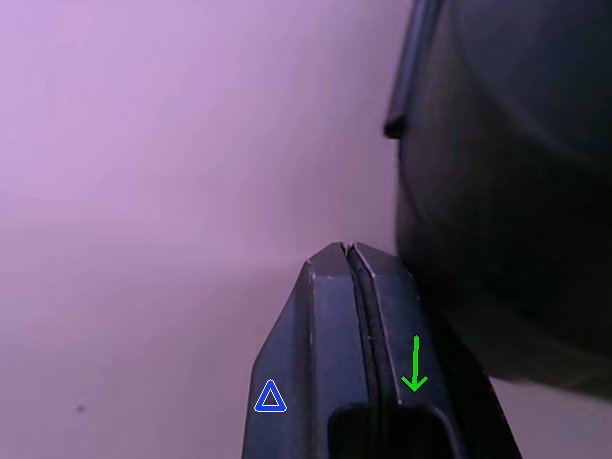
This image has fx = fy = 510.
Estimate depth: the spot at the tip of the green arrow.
2.4 inches, roughly.
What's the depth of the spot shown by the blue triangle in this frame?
Maybe 2.5 inches.
